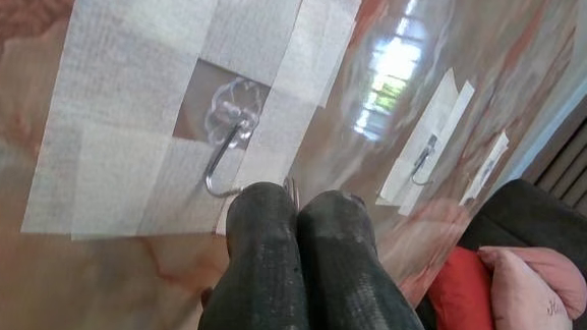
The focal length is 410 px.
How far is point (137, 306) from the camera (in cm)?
14.7
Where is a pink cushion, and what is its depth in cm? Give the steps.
Pixel: (531, 320)
Opposite edges: (493, 316), (561, 301)
Apparent span = √((561 − 493)² + (316 − 301)²) = 70 px
Physical span ≈ 18.3 cm
Distance from the camera = focal length × physical span / apparent span = 410 × 18.3 / 70 = 107.2 cm
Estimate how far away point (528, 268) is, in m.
1.07
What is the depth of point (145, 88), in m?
0.11
